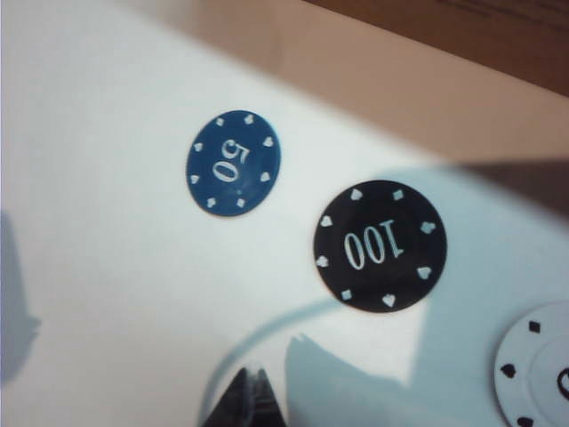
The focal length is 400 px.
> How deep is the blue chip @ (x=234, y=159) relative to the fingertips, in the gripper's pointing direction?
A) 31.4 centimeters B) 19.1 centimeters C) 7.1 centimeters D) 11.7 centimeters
C
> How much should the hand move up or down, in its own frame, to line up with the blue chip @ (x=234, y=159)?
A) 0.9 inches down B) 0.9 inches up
B
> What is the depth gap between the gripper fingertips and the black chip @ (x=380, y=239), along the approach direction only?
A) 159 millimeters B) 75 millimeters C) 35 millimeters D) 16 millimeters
C
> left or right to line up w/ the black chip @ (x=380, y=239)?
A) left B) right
B
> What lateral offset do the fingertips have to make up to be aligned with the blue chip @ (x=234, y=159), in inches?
0.5 inches left
